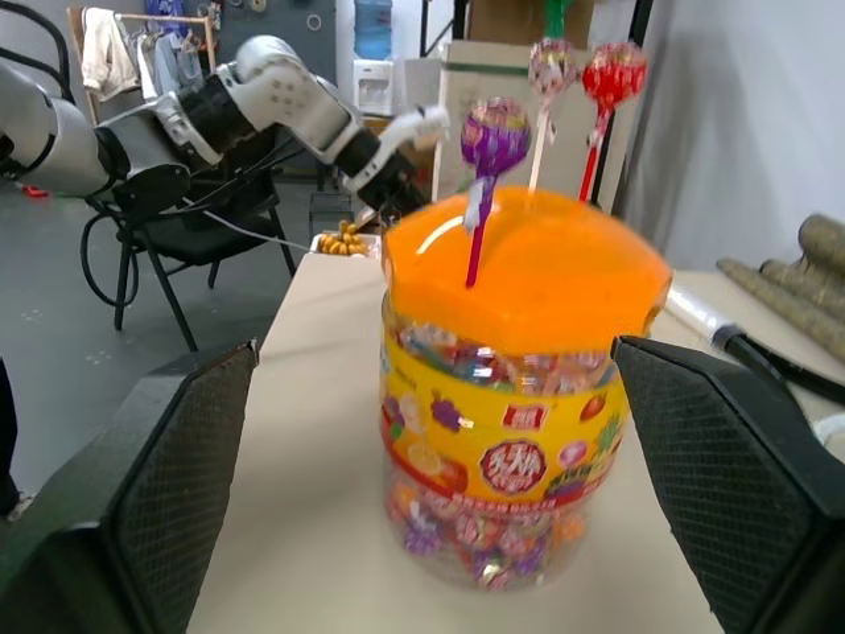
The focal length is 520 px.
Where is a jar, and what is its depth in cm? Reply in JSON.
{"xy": [506, 406], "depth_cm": 24.1}
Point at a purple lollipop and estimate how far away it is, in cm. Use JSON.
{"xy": [497, 128], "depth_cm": 19.1}
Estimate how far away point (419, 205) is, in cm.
50.8
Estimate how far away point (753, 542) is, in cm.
6.3
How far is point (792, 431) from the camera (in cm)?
6.4
